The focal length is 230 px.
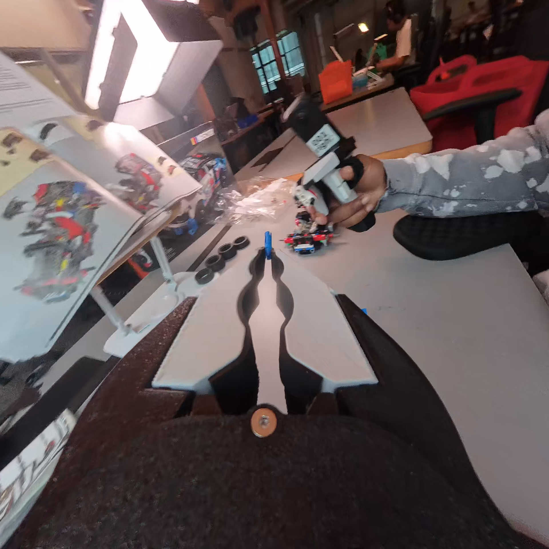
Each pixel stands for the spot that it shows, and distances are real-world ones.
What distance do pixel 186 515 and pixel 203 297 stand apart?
0.07 meters

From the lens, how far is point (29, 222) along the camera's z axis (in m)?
0.27

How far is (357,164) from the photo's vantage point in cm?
28.0

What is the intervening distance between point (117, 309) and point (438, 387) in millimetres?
624

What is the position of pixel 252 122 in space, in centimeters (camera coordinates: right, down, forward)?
(-33.0, -232.3, 352.1)

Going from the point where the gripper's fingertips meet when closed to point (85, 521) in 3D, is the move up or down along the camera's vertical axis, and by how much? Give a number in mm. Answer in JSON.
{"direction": "down", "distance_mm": 56}

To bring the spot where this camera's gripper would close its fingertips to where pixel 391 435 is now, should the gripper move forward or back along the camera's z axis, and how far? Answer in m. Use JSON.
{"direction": "back", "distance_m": 0.103}

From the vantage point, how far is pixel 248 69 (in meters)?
4.99

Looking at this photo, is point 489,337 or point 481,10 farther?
point 481,10

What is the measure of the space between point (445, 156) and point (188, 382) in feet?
1.37

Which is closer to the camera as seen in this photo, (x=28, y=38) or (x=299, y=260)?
(x=299, y=260)

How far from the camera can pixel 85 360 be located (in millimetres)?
439

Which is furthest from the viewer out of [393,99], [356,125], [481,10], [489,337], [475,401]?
[481,10]

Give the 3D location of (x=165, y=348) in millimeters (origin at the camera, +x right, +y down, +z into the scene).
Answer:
(-35, 23, 73)

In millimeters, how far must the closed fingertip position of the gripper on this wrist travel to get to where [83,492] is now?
128

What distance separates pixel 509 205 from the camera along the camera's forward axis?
306 mm

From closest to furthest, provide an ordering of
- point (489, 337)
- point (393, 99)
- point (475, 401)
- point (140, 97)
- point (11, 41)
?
point (475, 401) → point (489, 337) → point (140, 97) → point (393, 99) → point (11, 41)

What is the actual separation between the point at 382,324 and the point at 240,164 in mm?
3689

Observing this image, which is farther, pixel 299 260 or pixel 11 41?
pixel 11 41

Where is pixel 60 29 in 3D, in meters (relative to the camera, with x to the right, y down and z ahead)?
(-2.885, -3.293, 3.100)

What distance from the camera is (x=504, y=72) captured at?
0.72m

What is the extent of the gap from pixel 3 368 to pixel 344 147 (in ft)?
8.95

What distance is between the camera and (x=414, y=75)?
2.31 m

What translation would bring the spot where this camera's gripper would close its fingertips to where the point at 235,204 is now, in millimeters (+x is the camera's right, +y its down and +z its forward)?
(-119, -197, 548)

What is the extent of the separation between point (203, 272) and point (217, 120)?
121.19 inches

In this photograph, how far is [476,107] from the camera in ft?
2.35

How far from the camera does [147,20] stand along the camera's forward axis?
383 mm
